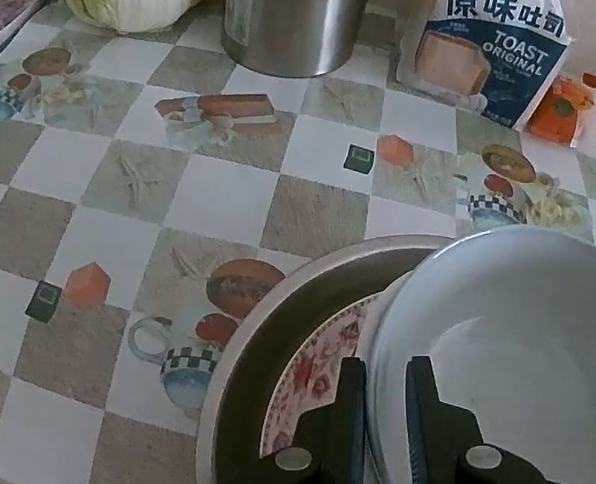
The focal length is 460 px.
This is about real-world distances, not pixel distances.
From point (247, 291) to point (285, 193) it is 7.7 cm.
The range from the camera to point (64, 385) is 23.2 cm.
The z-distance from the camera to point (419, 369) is 10.9 cm.
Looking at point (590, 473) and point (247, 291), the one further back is point (247, 291).
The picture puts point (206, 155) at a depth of 32.1 cm.
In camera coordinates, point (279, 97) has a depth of 36.2 cm.
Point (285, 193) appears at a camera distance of 31.3 cm.
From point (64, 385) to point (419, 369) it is 21.5 cm.
